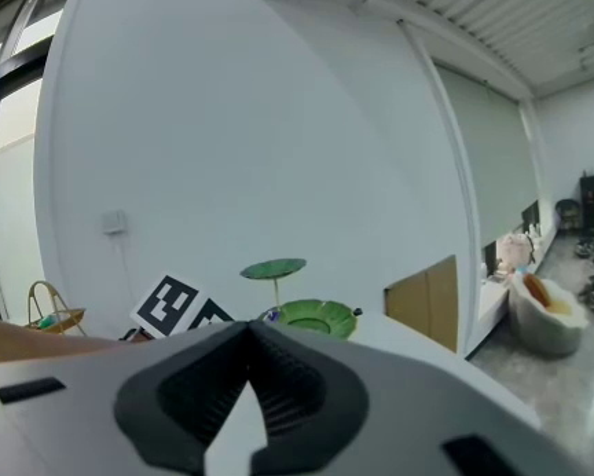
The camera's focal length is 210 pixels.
### Range to the spot at (59, 233)?
(a) 19.0 in
(b) 40.0 in
a

### Range to the spot at (151, 329)?
(a) 6.1 in
(b) 1.8 in
(c) 3.3 in
(d) 11.1 in
a

### Estimate depth: the spot at (200, 198).
(a) 15.5 in
(b) 8.9 in
(c) 27.0 in
(d) 47.1 in
c

### Check whether the spot at (140, 68) lies at a greater depth than the spot at (312, 44).
(a) No
(b) Yes
a

